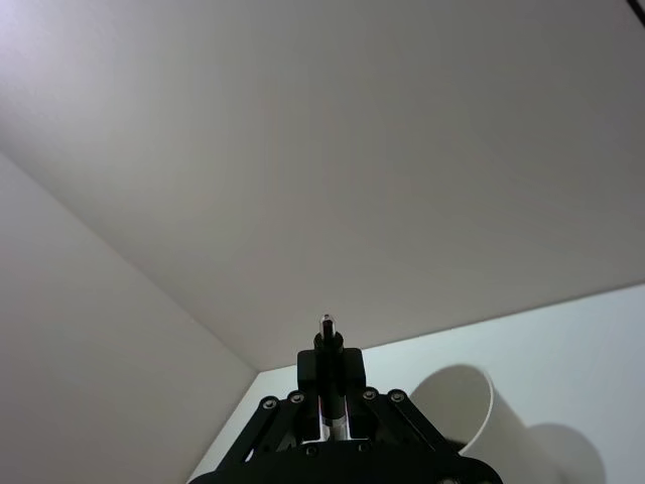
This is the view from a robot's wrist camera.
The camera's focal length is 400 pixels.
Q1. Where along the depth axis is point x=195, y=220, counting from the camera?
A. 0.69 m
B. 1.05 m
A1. A

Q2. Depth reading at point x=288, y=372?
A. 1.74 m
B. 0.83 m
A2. B

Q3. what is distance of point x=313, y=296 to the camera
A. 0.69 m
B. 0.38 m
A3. A

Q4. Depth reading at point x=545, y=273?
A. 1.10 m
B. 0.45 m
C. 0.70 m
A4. B

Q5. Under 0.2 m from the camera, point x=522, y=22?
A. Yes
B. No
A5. B

